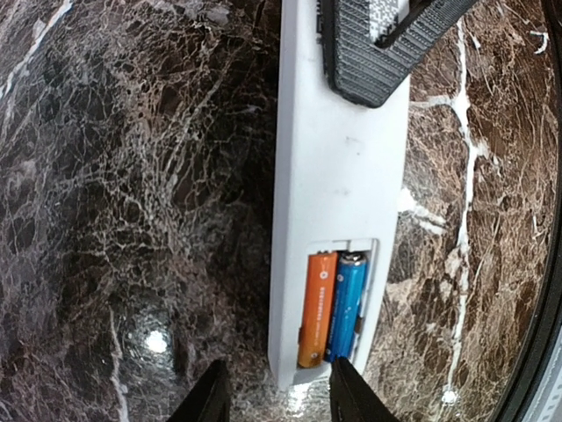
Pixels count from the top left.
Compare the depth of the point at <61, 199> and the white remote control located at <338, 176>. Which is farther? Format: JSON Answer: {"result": "point at <61, 199>"}
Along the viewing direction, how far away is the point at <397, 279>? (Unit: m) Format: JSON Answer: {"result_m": 0.126}
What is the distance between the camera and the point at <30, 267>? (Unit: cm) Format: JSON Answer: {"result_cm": 10.0}
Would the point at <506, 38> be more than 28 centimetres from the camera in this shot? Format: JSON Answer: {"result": false}
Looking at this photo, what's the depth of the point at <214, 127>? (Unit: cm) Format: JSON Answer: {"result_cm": 11.5}
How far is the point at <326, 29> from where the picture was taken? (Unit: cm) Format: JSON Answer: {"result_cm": 6.4}
